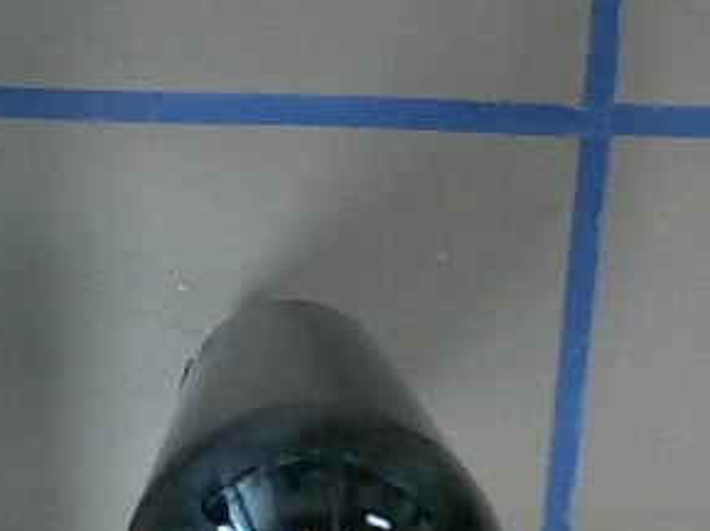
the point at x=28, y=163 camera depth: 0.37m
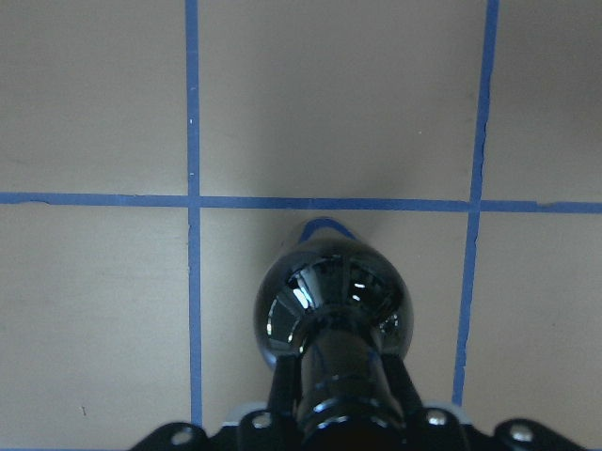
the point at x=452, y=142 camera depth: 0.37m
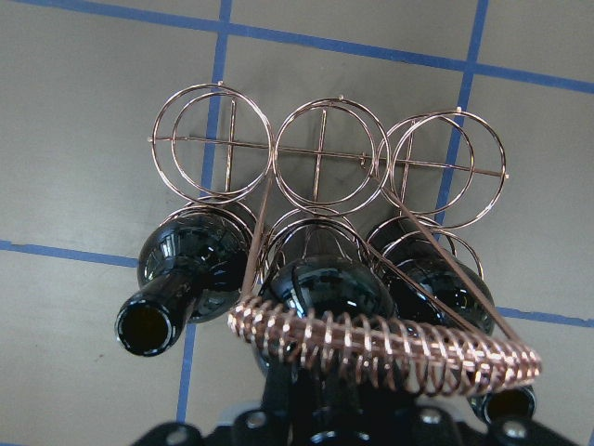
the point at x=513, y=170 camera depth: 0.43m
